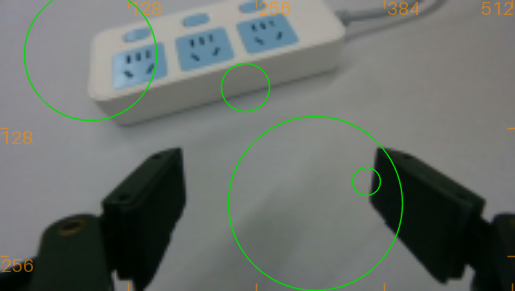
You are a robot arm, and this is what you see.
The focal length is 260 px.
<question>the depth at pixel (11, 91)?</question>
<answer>about 20.4 centimetres</answer>
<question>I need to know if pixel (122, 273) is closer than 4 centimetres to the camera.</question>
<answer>no</answer>
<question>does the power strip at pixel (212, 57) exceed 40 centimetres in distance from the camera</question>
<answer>no</answer>
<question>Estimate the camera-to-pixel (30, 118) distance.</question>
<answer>about 18.9 centimetres</answer>
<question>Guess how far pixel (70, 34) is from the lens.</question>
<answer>about 23.7 centimetres</answer>
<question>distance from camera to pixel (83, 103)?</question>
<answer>about 19.4 centimetres</answer>
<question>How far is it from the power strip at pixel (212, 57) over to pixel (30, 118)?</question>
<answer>about 14.3 centimetres</answer>
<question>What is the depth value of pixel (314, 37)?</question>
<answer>about 17.2 centimetres</answer>
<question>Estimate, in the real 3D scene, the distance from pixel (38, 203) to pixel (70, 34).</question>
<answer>about 16.2 centimetres</answer>
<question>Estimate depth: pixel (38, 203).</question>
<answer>about 15.5 centimetres</answer>
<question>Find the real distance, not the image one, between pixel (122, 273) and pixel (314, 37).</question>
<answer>about 16.5 centimetres</answer>
